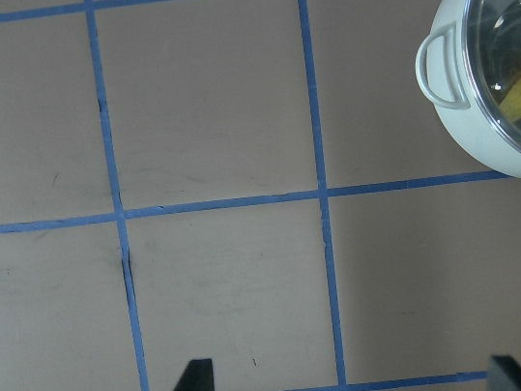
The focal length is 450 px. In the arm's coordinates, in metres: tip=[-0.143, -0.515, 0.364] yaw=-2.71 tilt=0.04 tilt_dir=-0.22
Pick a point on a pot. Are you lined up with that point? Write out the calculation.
Pot: at (483, 136)
Going straight down, the gripper lands at: (331, 230)
Offset right in the image: about 0.136 m
Offset up in the image: about 0.098 m
Image right, in the arm's axes = (cos(yaw), sin(yaw)) = (cos(-2.71), sin(-2.71)) = (-0.908, -0.418)
Image up, in the arm's axes = (-sin(yaw), cos(yaw)) = (0.418, -0.908)
Move = offset right * image right + offset up * image up = 0.136 * (-0.908, -0.418) + 0.098 * (0.418, -0.908) = (-0.083, -0.146) m
Target = tip + move = (-0.143, -0.515) + (-0.083, -0.146) = (-0.226, -0.661) m
Length of the move = sqrt((-0.083)^2 + (-0.146)^2) = 0.168 m
Lined up (within 0.02 m)? 0.168 >= 0.02, so no
